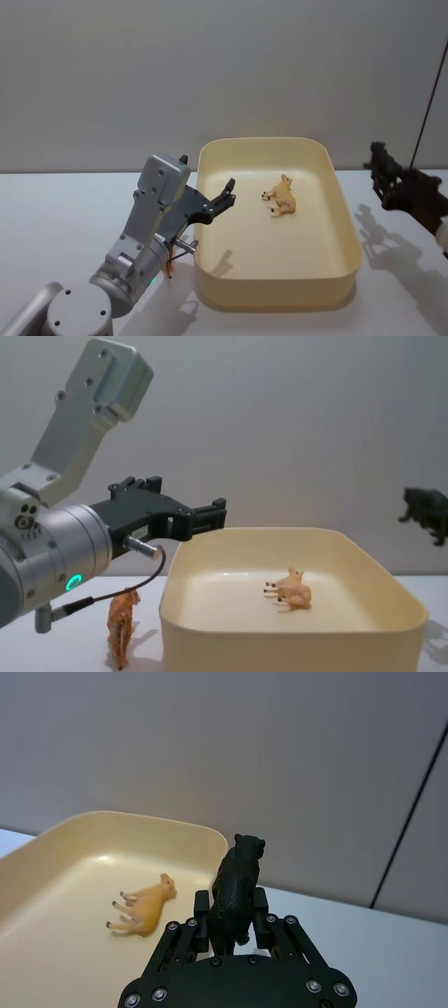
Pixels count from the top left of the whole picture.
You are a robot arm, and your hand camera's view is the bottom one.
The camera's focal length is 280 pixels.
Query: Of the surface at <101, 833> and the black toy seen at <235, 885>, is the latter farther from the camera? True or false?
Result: false
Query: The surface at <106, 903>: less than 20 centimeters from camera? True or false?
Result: false
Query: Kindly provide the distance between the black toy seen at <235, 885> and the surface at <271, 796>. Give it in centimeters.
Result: 19.9 centimeters
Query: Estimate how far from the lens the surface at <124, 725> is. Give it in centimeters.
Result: 33.9 centimeters
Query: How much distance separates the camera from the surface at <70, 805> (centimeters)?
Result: 44.5 centimeters
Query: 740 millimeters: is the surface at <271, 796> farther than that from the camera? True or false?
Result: false
